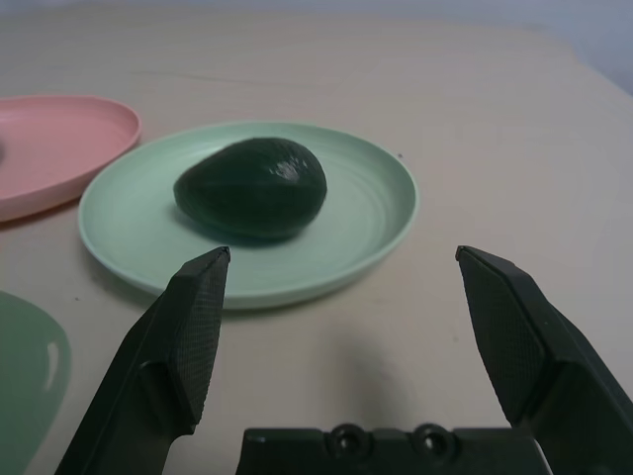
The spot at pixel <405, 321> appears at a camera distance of 6.9 in.
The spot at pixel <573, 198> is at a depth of 10.1 in.
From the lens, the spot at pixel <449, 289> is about 7.5 in away.
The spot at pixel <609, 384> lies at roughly 2.8 in from the camera.
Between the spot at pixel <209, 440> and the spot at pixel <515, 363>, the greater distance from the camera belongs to the spot at pixel <209, 440>.
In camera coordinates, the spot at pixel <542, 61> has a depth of 20.8 in.
